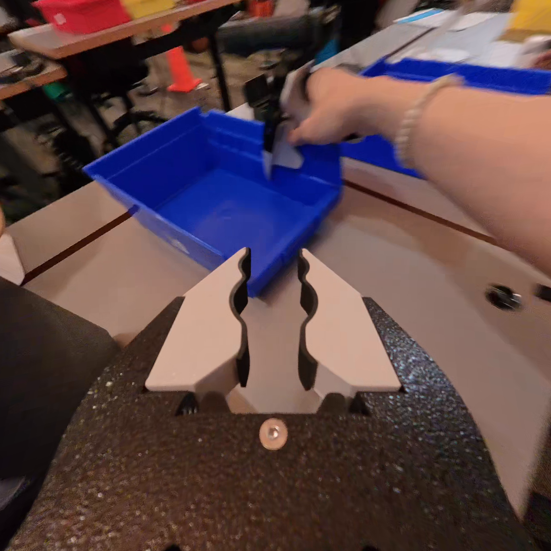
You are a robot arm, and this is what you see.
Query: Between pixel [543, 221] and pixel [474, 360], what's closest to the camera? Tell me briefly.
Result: Pixel [543, 221] is nearer.
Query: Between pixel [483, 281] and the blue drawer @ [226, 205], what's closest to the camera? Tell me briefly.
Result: Pixel [483, 281] is nearer.
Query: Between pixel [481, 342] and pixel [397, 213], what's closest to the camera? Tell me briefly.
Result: Pixel [481, 342] is nearer.
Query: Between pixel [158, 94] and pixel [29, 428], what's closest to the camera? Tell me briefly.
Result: Pixel [29, 428] is nearer.
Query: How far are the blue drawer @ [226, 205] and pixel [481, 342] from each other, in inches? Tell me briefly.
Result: Best guess: 15.3 inches.
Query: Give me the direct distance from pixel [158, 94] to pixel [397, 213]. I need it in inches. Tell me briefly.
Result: Just about 138.7 inches.
